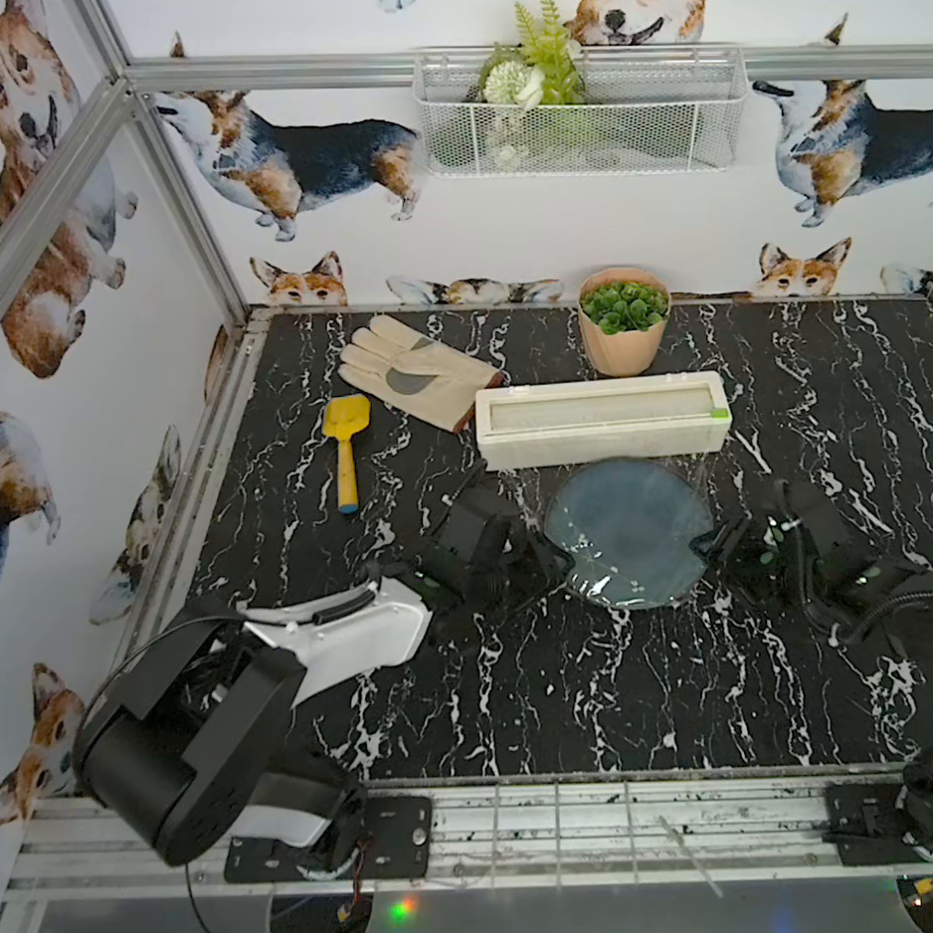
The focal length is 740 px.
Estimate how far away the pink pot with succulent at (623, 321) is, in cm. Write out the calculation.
Actual size ≈ 12.4 cm
Opposite edges: (579, 321), (667, 321)
Apparent size = 667 - 579 = 88 px
Depth = focal length · actual size / apparent size = 740 · 12.4 / 88 = 104.3 cm
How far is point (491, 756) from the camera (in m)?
0.809
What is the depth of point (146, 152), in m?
1.002
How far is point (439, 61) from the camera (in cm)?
92.7
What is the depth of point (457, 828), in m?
0.766
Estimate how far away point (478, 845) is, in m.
0.758
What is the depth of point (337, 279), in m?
1.236
